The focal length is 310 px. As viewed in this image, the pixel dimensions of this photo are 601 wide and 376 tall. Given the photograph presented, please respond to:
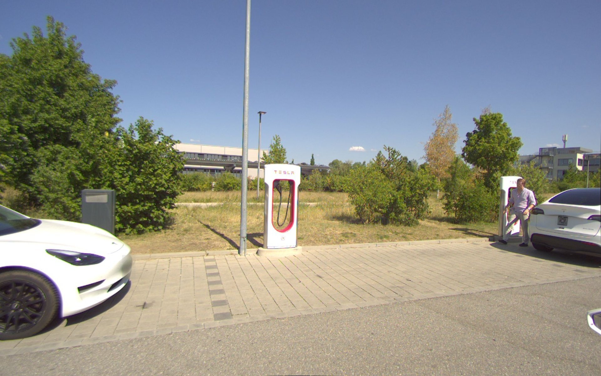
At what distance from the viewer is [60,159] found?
7.29 metres

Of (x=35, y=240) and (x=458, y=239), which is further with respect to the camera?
(x=458, y=239)

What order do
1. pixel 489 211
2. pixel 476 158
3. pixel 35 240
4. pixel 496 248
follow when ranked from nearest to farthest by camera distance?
pixel 35 240, pixel 496 248, pixel 489 211, pixel 476 158

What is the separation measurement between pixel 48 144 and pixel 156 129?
3410 mm

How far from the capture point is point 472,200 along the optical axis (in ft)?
36.9

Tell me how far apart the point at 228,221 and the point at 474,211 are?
28.4 feet

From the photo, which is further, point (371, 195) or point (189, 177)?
point (189, 177)

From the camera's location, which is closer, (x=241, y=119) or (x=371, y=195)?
(x=241, y=119)

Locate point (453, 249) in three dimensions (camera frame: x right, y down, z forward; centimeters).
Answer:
(357, 135, 733)

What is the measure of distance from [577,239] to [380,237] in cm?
409

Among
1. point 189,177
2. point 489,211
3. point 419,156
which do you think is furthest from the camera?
point 419,156

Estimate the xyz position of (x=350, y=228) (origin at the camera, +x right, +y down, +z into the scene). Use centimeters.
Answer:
(136, 104, 884)

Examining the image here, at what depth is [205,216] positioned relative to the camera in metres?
10.2

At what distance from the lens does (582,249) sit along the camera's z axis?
646 centimetres

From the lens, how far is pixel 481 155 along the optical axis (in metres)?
18.1

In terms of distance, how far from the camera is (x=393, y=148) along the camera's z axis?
35.2 meters

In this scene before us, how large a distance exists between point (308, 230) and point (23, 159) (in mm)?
8225

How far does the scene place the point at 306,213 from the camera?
10979 mm

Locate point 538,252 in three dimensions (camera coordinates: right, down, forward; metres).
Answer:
(5.72, 1.44, 7.48)

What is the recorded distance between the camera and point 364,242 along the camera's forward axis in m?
7.55

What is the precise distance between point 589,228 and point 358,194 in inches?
216

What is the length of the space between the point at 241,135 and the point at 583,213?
24.0ft

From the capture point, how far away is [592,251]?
6399 millimetres
